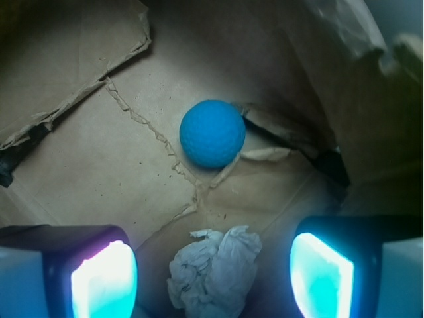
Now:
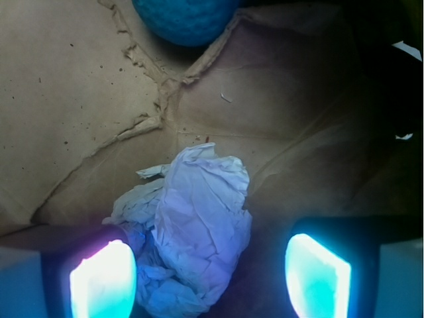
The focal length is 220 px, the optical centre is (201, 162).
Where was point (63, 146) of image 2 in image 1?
[133, 224]
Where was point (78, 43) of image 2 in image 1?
[144, 162]
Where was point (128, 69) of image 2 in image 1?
[174, 176]
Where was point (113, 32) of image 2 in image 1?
[165, 155]
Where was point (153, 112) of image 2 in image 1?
[192, 202]
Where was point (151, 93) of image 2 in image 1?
[189, 189]
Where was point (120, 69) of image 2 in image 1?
[170, 176]
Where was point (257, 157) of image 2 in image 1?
[257, 225]
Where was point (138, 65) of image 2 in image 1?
[181, 173]
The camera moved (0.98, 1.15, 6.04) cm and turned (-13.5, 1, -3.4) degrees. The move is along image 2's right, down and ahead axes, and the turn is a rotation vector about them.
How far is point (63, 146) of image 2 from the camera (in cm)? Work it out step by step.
Same point in image 1: (133, 224)
Lens distortion: too large to triangulate
Estimated depth ≈ 9.3 cm
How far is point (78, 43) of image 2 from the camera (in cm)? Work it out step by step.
Same point in image 1: (144, 162)
Lens distortion: too large to triangulate
Estimated depth ≈ 8.5 cm
